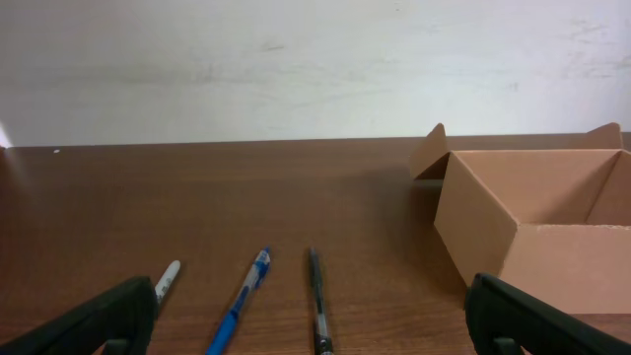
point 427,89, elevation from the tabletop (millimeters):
93
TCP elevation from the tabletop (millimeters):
171
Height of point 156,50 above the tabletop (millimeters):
169
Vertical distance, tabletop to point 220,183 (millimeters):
0
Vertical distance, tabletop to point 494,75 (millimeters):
120
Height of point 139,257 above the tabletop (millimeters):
0
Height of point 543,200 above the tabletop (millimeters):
35
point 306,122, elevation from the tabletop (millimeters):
35
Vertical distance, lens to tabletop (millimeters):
248
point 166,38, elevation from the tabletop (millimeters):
188
